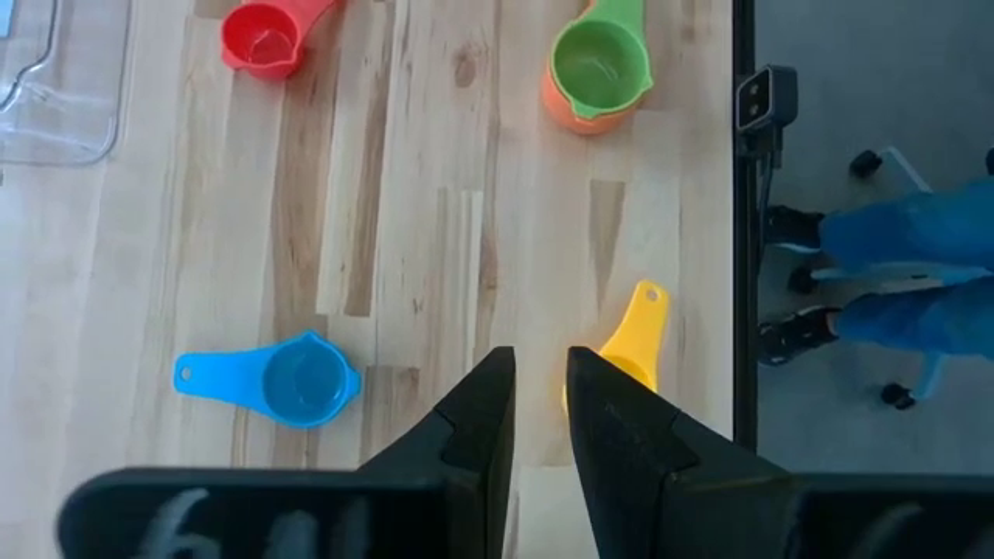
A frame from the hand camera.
### If only the gripper can move, must it move right to line up with the green measuring cup at (x=598, y=64)? Yes or no?
Yes

### Is the gap between the gripper fingertips and the yellow measuring cup at (x=629, y=350) larger than 71 cm, measured in a straight line? Yes or no?
No

### Which way, up or down in the image, would the green measuring cup at (x=598, y=64) have to slide to end up at the yellow measuring cup at (x=629, y=350)?
Down

